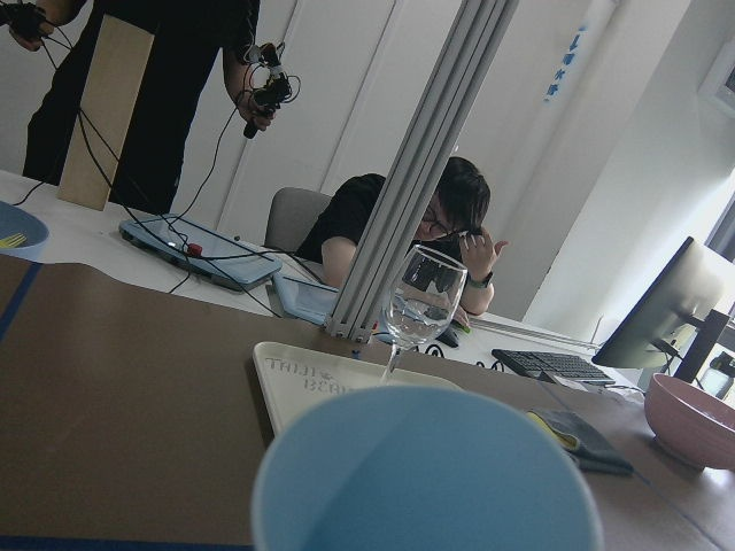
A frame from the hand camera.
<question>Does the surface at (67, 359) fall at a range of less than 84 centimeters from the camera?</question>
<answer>Yes.</answer>
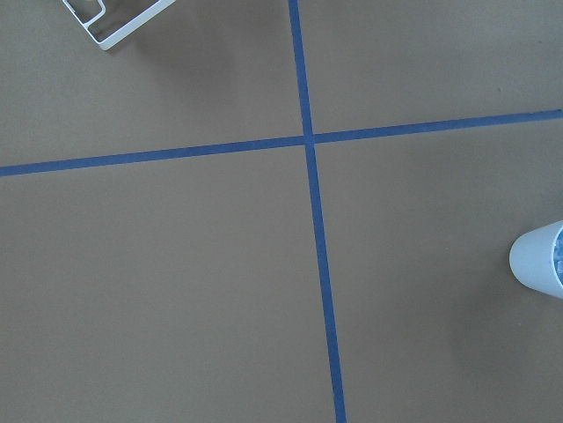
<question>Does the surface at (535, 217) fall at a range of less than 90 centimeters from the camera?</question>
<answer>Yes.</answer>
